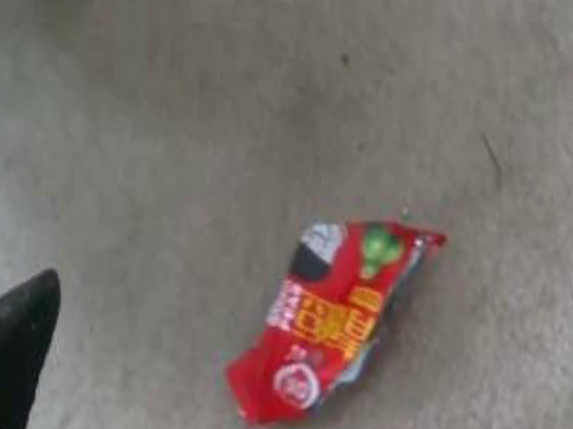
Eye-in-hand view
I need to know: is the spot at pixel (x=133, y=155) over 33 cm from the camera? No.
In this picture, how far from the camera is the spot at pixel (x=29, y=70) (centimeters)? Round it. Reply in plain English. About 27 cm from the camera.
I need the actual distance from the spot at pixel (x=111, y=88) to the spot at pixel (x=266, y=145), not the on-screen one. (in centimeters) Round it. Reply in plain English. roughly 7 cm
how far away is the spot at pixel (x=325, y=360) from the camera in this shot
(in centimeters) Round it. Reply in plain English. About 20 cm.
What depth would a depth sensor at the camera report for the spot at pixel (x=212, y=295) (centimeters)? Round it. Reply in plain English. About 23 cm.
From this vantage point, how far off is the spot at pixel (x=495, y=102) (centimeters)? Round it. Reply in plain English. Estimated at 23 cm.
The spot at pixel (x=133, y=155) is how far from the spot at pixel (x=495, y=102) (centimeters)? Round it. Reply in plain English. Best guess: 15 cm.
